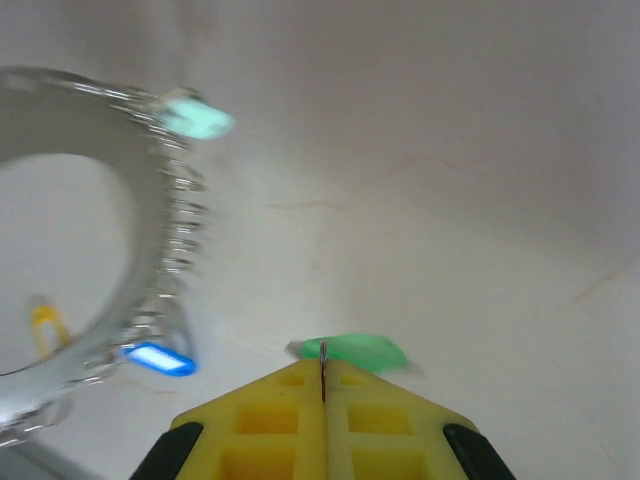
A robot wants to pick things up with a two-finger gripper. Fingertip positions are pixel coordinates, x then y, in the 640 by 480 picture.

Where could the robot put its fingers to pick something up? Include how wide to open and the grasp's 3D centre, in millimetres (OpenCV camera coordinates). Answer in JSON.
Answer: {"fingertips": [[148, 382], [199, 327]], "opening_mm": 53, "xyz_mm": [-89, 71, 241]}

